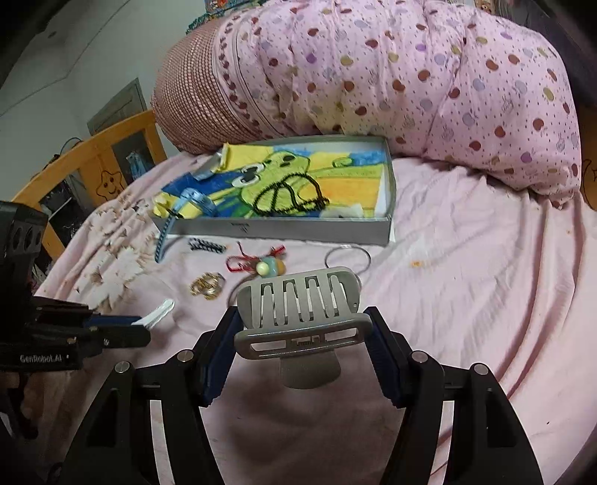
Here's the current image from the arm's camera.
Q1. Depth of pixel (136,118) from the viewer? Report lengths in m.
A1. 0.463 m

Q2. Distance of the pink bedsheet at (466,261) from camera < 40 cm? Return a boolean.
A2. true

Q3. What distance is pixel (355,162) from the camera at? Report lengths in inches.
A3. 14.2 in

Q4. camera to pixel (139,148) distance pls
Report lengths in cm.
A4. 128.7 cm

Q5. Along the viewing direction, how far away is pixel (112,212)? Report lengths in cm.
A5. 39.5 cm

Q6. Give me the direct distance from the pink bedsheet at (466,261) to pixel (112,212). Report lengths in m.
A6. 0.642 m

